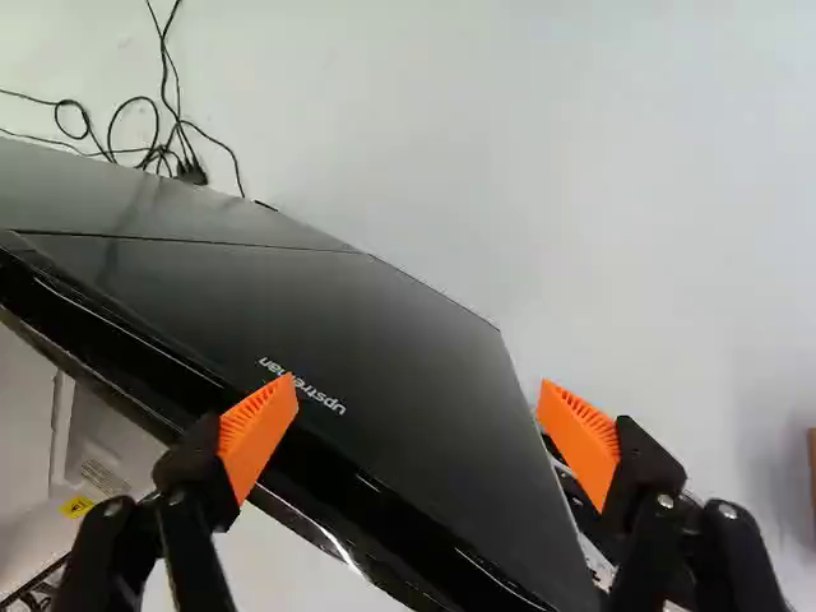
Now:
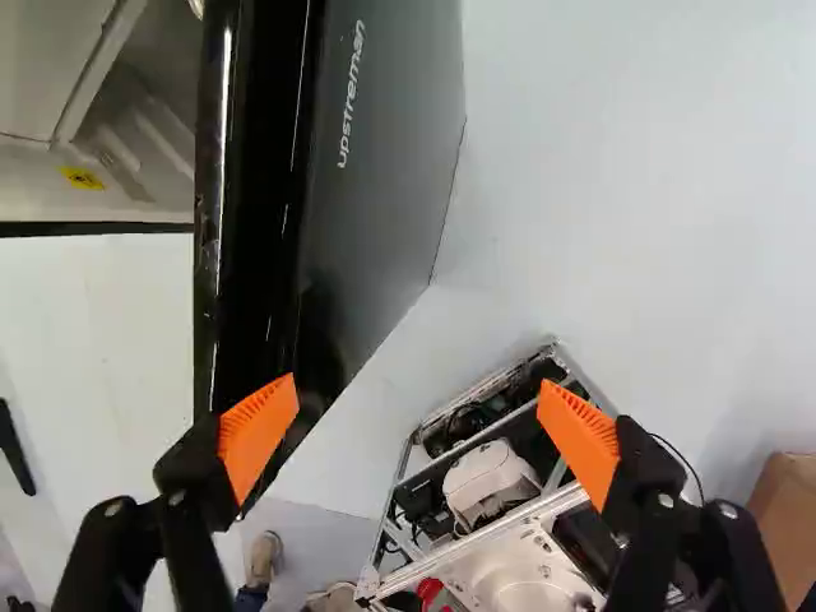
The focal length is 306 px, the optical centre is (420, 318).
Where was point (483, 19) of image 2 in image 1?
[356, 183]
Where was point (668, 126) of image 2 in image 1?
[538, 197]
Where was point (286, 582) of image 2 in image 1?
out of view
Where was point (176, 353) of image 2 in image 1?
hidden
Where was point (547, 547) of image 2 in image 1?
out of view
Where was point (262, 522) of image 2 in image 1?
out of view
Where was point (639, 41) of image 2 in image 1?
[481, 146]
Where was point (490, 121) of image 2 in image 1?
[393, 252]
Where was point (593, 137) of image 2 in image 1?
[480, 230]
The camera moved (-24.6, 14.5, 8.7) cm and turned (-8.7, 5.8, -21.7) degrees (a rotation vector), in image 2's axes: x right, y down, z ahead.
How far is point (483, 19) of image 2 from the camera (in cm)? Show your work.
In image 1: (356, 183)
Lens distortion: small
Corrected for the turn = (356, 183) rotated by (8.7, -5.8, 21.7) degrees = (387, 98)
Shift in x = 387 - 483 = -96 px
Pixels from centre = 387 - 420 = -33 px
Depth = (focal length · move right - pixels from centre · move ahead) / shift = (306 · (-24.6) - (-33) · 8.7) / (-96) = (-7527.6 - (-287.1)) / (-96) = -7240.5 / (-96) = 75.4 cm
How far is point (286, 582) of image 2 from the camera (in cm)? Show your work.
In image 1: out of view, so can't triangulate
Estimated depth ≈ 137.7 cm
